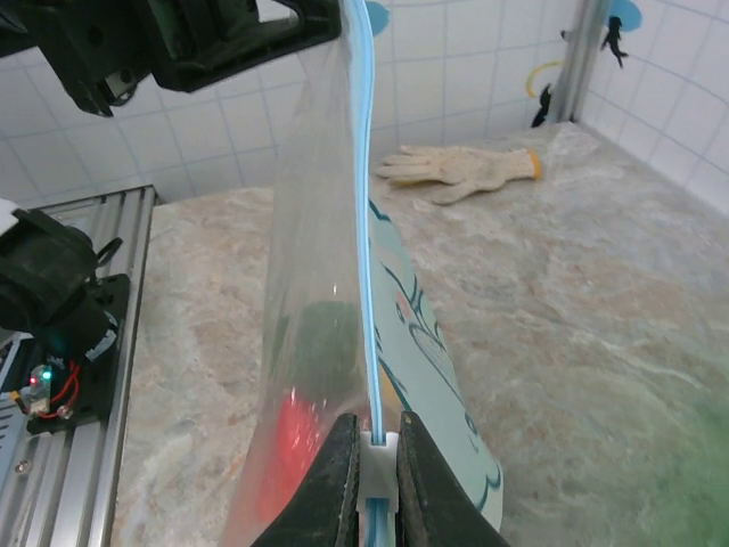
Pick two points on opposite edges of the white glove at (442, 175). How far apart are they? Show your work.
Actual span ≈ 23.7 cm
Endpoints: (377, 174), (539, 177)
Span in the image = √((539 - 377)² + (177 - 174)²) = 162 px
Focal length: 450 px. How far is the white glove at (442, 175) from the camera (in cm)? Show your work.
Distance = focal length · actual span / span in the image = 450 · 23.7 / 162 = 65.8 cm
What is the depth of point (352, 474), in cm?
7.1
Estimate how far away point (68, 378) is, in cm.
42.2
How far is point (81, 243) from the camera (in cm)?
40.0
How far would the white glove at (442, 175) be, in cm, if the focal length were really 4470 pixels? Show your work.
Distance = focal length · actual span / span in the image = 4470 · 23.7 / 162 = 653.9 cm
